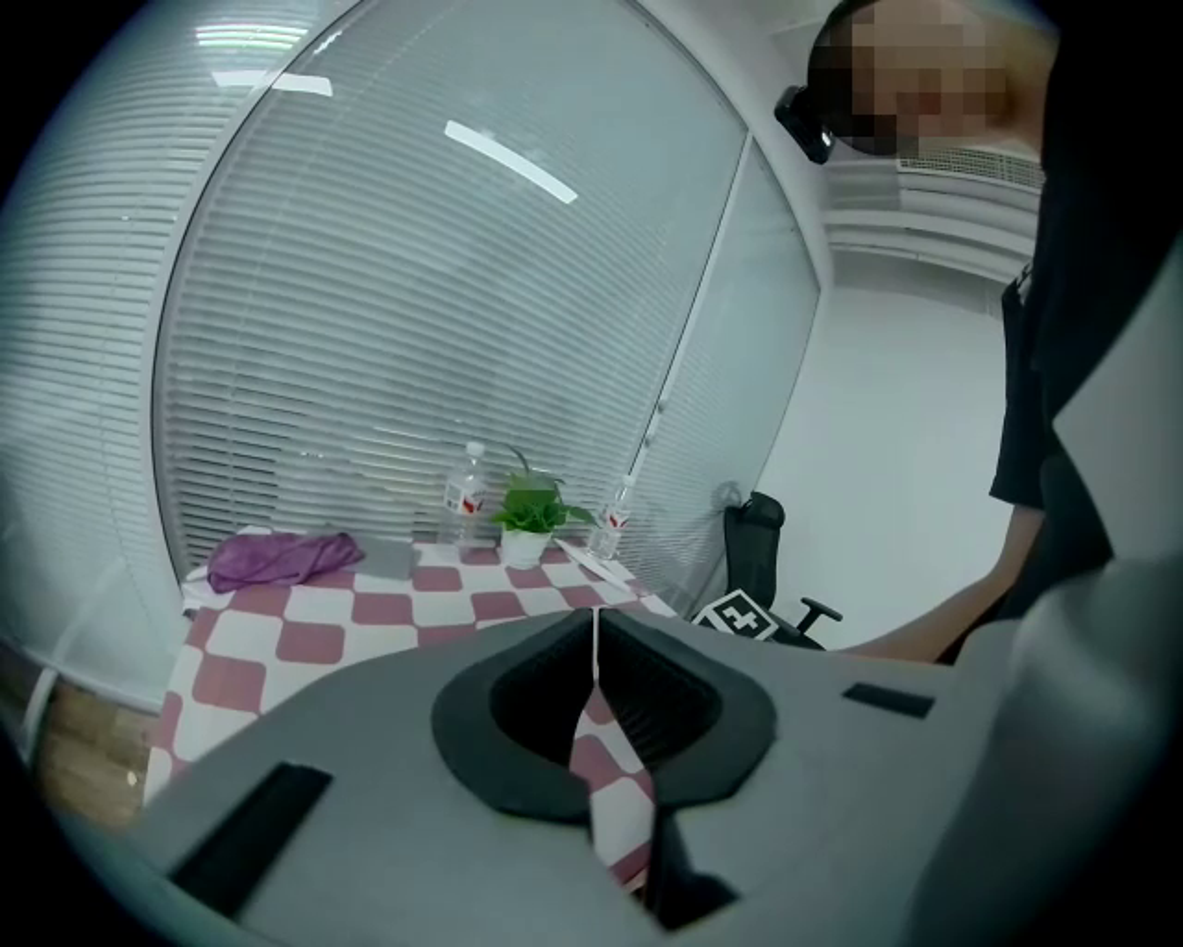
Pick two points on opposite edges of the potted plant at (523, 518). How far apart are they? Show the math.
True span ≈ 16.3 cm
Opposite edges: (502, 540), (559, 483)
Span in the image = sqrt((559 - 502)^2 + (540 - 483)^2) = 81 px
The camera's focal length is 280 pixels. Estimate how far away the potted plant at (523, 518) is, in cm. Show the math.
Depth = focal length * true span / span in the image = 280 * 16.3 / 81 = 56.3 cm
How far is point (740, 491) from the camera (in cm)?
144.8
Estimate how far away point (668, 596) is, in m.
1.427
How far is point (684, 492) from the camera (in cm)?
109.0
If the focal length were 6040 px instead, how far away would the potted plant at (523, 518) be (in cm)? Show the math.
Depth = focal length * true span / span in the image = 6040 * 16.3 / 81 = 1215.5 cm
